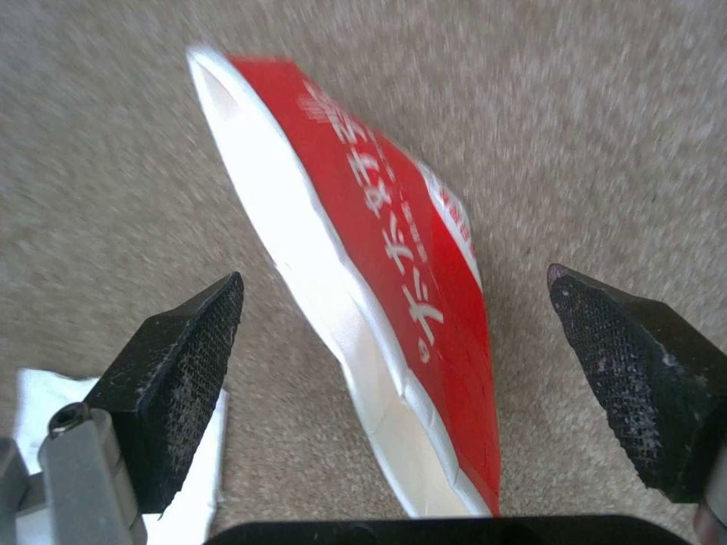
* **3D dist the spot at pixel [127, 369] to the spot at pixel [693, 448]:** 5 inches
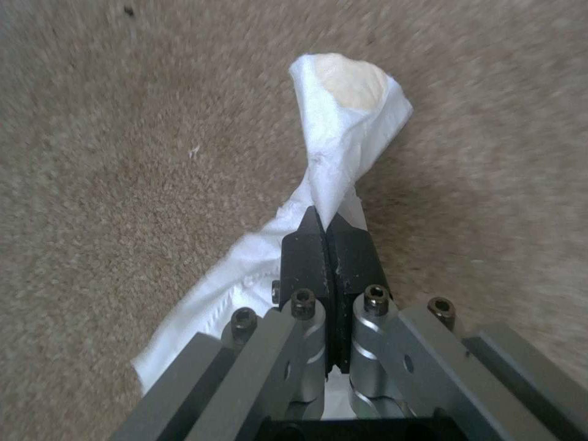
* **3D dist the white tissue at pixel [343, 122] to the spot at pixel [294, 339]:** 3 inches
